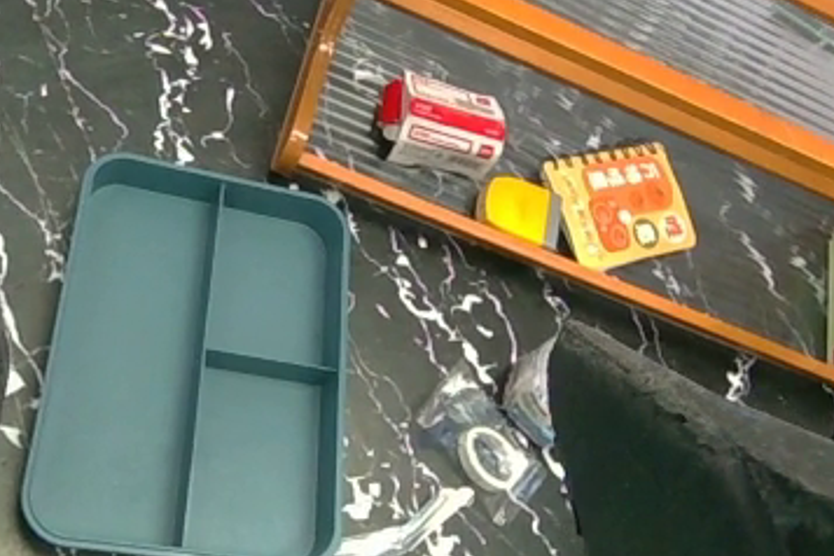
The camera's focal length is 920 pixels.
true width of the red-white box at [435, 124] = 5.4 cm
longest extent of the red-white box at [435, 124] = 8.3 cm
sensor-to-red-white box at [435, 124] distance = 58.6 cm
